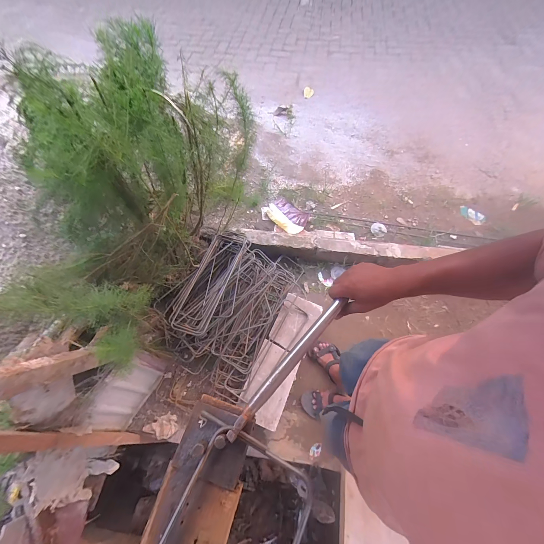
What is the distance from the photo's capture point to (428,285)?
0.412 meters

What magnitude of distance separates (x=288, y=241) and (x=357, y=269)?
93.1 cm

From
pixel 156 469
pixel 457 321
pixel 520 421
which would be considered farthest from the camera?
pixel 156 469

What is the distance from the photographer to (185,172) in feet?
3.109

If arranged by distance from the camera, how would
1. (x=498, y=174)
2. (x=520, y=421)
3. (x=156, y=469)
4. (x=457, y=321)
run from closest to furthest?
(x=520, y=421)
(x=457, y=321)
(x=498, y=174)
(x=156, y=469)

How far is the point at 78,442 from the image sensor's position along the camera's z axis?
76.1cm

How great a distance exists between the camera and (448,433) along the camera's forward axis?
0.725ft

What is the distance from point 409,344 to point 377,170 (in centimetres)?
127.7

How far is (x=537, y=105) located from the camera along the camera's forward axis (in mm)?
1125

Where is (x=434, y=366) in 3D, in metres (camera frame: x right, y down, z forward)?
(0.195, 0.114, 0.308)

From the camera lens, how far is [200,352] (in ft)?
3.827

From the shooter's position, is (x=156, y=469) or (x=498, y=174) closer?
(x=498, y=174)

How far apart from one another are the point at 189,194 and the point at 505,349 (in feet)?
3.477

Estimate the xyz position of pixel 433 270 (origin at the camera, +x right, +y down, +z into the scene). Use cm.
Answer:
(25.4, -0.2, 40.3)

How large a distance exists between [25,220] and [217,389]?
0.950 meters

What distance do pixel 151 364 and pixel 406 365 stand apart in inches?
40.91

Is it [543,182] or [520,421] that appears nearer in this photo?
[520,421]

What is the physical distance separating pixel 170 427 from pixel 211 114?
1226mm

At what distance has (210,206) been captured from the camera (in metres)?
1.323

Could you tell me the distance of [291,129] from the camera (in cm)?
150.1

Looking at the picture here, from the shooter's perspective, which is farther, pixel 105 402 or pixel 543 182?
pixel 543 182

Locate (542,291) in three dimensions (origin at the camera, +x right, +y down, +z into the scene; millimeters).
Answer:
(229, 17, 217)

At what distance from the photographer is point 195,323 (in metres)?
1.115
